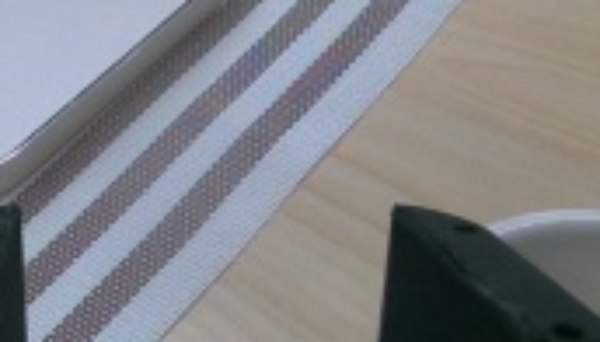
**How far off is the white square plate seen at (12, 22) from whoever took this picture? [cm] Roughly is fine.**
Somewhere near 28 centimeters.

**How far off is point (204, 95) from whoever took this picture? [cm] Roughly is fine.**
Somewhere near 25 centimeters.

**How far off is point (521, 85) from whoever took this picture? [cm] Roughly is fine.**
Somewhere near 24 centimeters.

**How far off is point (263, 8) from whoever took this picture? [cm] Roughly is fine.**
Somewhere near 28 centimeters.

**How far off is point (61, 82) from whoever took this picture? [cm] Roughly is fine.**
Somewhere near 26 centimeters.

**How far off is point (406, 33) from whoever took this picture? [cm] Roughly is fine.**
Somewhere near 26 centimeters.

